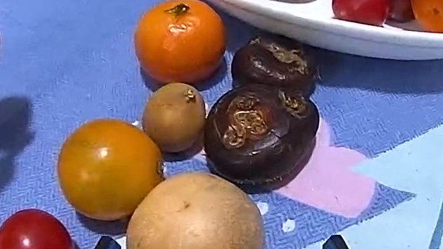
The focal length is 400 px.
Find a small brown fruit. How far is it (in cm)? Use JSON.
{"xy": [174, 117], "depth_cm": 15.6}
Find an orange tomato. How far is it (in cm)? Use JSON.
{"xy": [109, 168], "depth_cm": 12.9}
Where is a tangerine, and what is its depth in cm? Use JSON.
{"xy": [180, 39], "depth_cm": 17.5}
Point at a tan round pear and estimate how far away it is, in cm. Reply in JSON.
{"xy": [195, 239], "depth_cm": 11.3}
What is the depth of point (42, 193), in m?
0.160
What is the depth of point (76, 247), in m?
0.143
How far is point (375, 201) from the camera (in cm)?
15.2
